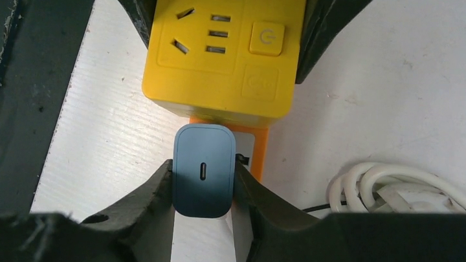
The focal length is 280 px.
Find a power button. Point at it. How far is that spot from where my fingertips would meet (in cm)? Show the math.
Where the fingertips would meet: pixel (203, 166), depth ~ 14.9 cm
Power button: pixel (267, 32), depth ~ 10.6 cm
Forward = object depth - fingertip depth = 10.6 - 14.9 = -4.3 cm
Right of the fingertips ~ 2.5 cm
Down from the fingertips ~ -5.6 cm
Distance = sqrt(forward**2 + right**2 + down**2) = sqrt((-4.3)**2 + 2.5**2 + (-5.6)**2) = 7.5 cm
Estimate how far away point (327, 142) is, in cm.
19.1
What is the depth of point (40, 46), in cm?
21.7
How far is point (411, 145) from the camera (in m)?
0.184
